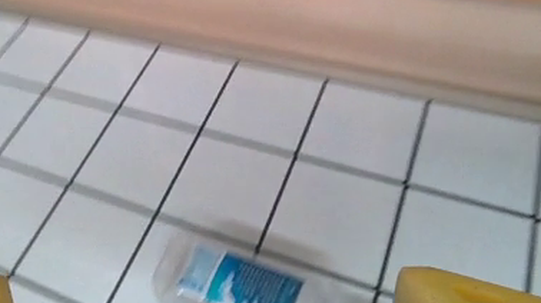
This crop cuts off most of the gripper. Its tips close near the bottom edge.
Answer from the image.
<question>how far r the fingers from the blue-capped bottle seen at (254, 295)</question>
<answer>32.6 cm.</answer>
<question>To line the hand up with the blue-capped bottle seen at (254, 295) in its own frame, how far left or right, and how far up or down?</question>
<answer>Right by 4.3 cm / down by 23.2 cm.</answer>
